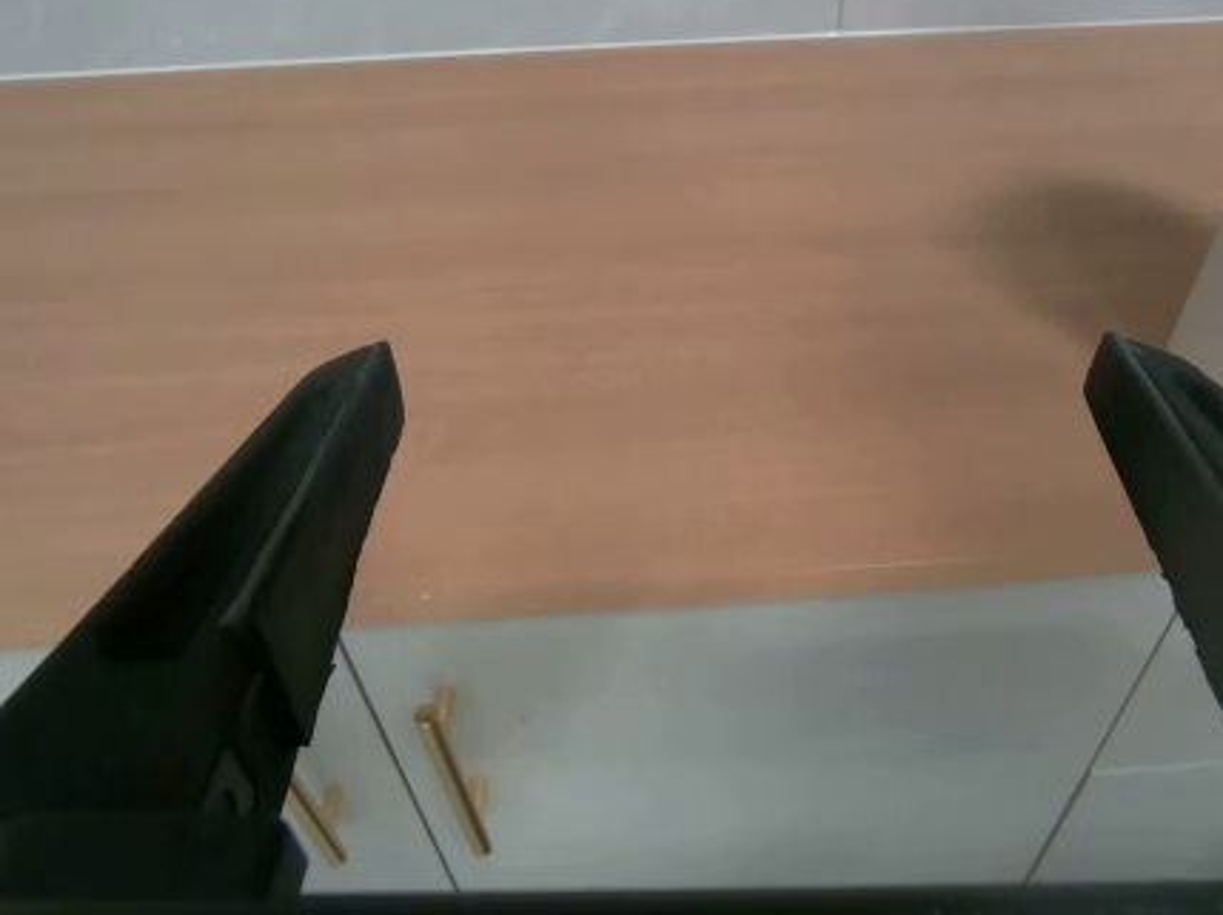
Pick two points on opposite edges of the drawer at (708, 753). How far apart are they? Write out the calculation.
True span ≈ 39.7 cm
Edges: (407, 774), (1106, 726)
Span in the image = √((1106 − 407)² + (774 − 726)²) = 701 px
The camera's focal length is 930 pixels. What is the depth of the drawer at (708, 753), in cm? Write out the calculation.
Depth = focal length × true span / span in the image = 930 × 39.7 / 701 = 52.7 cm
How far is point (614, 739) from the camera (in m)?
0.484
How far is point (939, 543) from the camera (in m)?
0.406
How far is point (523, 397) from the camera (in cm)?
47.9
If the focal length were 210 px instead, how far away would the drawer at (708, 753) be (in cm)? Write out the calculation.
Depth = focal length × true span / span in the image = 210 × 39.7 / 701 = 11.9 cm
